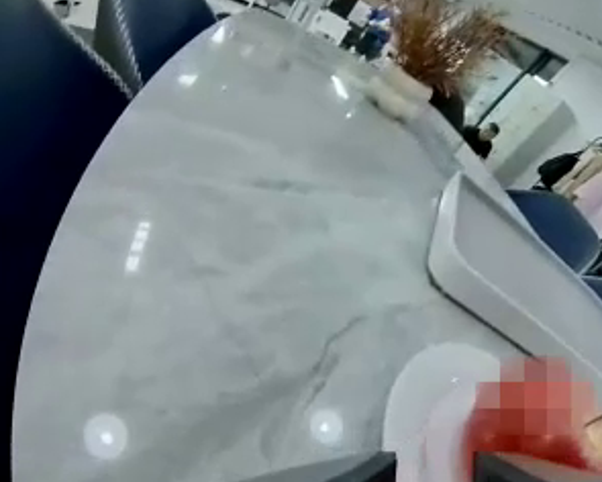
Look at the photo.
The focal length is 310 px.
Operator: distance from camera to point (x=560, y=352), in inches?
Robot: 7.3 inches
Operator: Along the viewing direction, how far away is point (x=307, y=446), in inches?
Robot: 4.4 inches
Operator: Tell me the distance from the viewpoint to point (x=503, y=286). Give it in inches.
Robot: 10.2 inches
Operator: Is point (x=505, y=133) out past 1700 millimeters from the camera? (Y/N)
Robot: Y
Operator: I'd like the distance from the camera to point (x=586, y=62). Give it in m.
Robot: 2.892 meters
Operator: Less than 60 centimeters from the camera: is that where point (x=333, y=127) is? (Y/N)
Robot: Y
